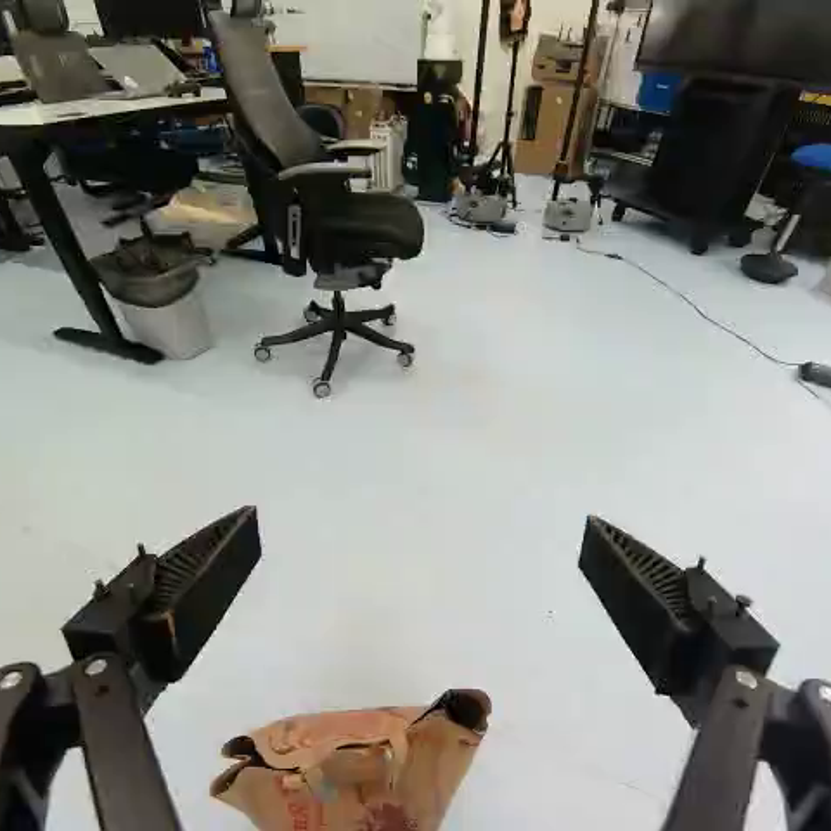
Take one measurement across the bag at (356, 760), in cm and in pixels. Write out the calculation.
Physical span ≈ 31.5 cm
Edge pixels: (239, 760), (471, 760)
Span in the image = 471 − 239 = 232 px
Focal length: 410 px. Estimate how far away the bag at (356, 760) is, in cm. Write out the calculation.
Depth = focal length × physical span / span in the image = 410 × 31.5 / 232 = 55.7 cm
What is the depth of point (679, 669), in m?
0.115
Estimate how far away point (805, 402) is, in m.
1.645
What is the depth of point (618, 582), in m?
0.149
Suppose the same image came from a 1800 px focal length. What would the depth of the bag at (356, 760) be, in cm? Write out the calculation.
Depth = focal length × physical span / span in the image = 1800 × 31.5 / 232 = 244.4 cm
